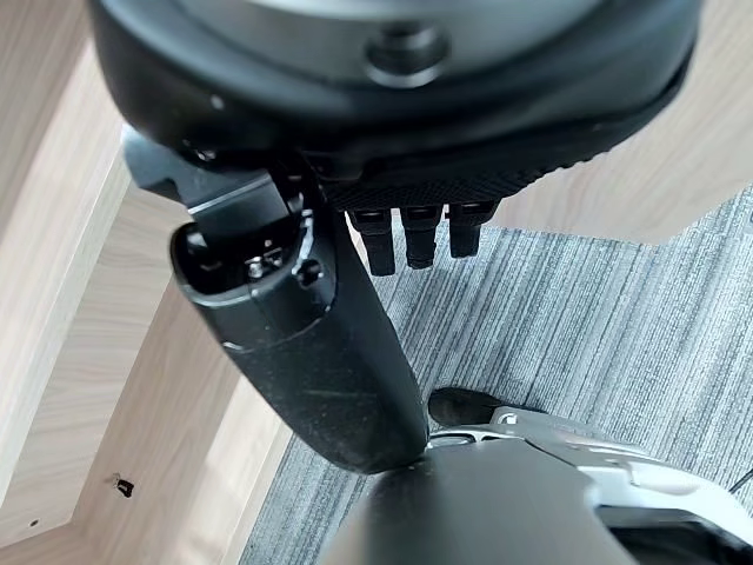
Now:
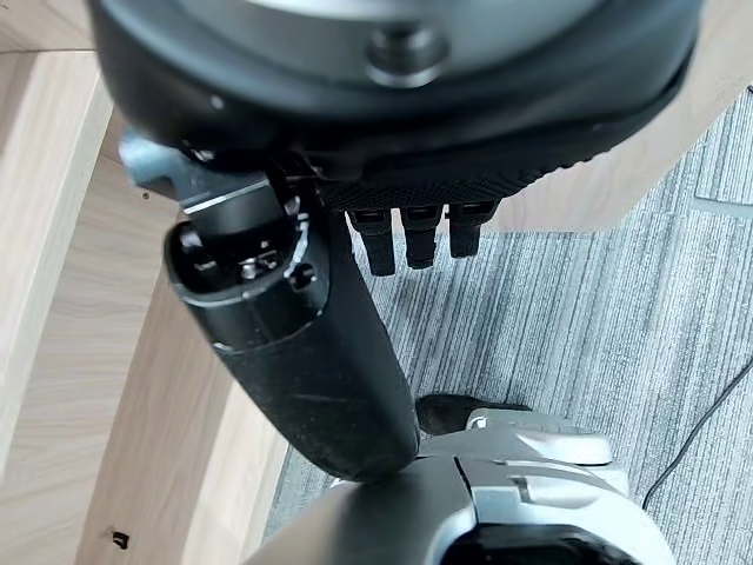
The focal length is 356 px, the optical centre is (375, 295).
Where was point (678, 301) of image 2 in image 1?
[717, 326]
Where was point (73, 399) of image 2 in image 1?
[95, 345]
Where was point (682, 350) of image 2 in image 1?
[715, 375]
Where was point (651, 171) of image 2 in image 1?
[730, 186]
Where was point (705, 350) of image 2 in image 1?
[738, 378]
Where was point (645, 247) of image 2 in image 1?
[691, 266]
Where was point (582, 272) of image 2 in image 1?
[623, 283]
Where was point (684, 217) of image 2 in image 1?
[737, 240]
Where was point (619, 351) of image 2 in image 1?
[649, 368]
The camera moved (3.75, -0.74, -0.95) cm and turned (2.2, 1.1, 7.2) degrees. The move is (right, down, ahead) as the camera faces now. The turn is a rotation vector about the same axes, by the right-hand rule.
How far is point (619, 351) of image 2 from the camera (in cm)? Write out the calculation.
In image 1: (649, 368)
Lens distortion: small
Corrected for the turn = (649, 368) rotated by (-2.2, -1.1, -7.2) degrees = (648, 347)
Parallax in x = 648 - 619 = 29 px
Pixels from centre = 648 - 375 = 273 px
Depth = (focal length * move right - pixels from centre * move ahead) / parallax = (356 * 3.75 - 273 * (-0.95)) / 29 = (1335 - (-259.35)) / 29 = 1594.35 / 29 = 55.0 cm
